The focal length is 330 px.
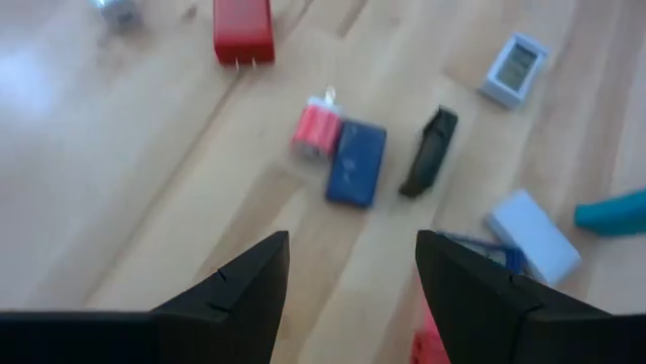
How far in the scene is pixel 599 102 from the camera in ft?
0.943

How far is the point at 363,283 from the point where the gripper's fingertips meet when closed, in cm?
12.7

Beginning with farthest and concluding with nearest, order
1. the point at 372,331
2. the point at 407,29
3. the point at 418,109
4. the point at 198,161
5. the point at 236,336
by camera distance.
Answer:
1. the point at 407,29
2. the point at 418,109
3. the point at 198,161
4. the point at 372,331
5. the point at 236,336

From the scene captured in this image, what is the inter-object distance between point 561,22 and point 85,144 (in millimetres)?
428

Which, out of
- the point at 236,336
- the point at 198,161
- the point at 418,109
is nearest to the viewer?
the point at 236,336

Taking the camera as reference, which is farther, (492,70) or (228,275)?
(492,70)

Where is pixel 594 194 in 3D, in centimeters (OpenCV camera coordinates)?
(21.6, 0.8, 26.1)

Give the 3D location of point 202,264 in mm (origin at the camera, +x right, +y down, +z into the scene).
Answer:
(-84, 54, 221)

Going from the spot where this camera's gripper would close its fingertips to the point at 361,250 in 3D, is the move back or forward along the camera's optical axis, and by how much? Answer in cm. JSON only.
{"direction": "forward", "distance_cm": 12.3}

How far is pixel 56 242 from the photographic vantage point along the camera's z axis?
21.7 centimetres

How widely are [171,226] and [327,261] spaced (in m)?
0.111

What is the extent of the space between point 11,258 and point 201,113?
156mm

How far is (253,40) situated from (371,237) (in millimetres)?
169

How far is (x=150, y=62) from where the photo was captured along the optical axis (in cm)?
26.1

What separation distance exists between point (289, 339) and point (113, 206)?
5.96 inches

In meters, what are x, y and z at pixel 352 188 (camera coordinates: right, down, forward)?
(0.018, 0.002, 0.226)

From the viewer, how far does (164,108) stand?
250 mm

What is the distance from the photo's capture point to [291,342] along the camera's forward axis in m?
0.212

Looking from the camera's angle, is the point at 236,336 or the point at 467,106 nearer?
the point at 236,336

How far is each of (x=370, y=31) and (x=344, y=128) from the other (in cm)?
11.1

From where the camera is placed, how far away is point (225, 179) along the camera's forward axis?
238mm

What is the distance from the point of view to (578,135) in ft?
0.905

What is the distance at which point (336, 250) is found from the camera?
231 millimetres

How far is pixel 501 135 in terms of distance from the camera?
0.269 metres

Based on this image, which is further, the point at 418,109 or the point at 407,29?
the point at 407,29

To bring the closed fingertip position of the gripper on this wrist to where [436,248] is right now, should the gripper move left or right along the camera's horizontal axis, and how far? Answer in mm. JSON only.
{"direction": "right", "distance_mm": 21}

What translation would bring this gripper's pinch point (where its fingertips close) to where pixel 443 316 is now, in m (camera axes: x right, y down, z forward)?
(0.022, 0.017, -0.022)
